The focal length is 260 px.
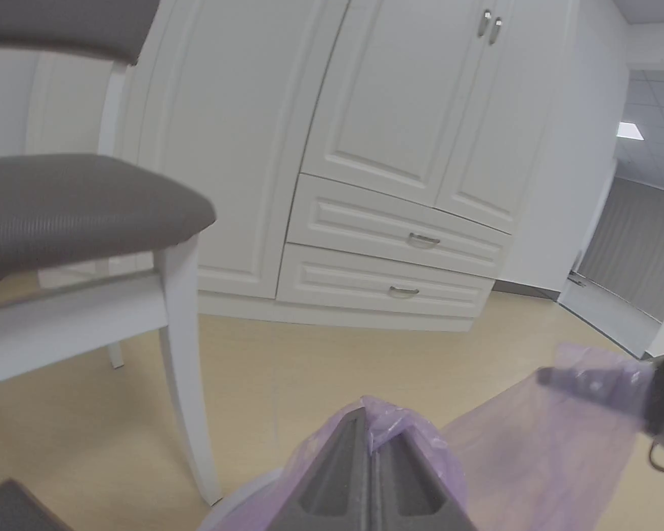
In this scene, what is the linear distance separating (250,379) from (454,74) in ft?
3.11

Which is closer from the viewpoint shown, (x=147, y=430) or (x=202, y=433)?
(x=202, y=433)

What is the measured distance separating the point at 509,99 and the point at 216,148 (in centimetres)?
85.7

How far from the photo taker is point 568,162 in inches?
53.79

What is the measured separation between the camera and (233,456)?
383mm

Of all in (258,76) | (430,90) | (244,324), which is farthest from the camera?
(244,324)

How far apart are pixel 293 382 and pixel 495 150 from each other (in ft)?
2.92

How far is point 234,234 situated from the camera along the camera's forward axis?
0.67 m

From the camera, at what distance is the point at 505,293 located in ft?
5.58

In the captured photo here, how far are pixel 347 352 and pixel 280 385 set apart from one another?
9.35 inches

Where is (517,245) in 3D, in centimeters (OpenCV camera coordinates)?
(129.0, -15.6, 156.0)

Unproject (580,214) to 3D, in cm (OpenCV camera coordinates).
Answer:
(203.7, -46.2, 158.1)

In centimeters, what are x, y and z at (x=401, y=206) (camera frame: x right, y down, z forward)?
(19.0, -16.8, 70.9)

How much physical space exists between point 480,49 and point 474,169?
0.37 m

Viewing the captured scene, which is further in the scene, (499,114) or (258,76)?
(499,114)

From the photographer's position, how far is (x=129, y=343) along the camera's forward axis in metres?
0.56

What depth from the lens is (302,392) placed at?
565 millimetres

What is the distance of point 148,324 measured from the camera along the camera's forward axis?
0.16 meters

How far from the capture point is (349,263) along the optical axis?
75.7 cm

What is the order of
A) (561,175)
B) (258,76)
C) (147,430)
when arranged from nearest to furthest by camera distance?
1. (147,430)
2. (258,76)
3. (561,175)

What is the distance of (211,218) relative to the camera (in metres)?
0.17

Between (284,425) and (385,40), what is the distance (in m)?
0.91
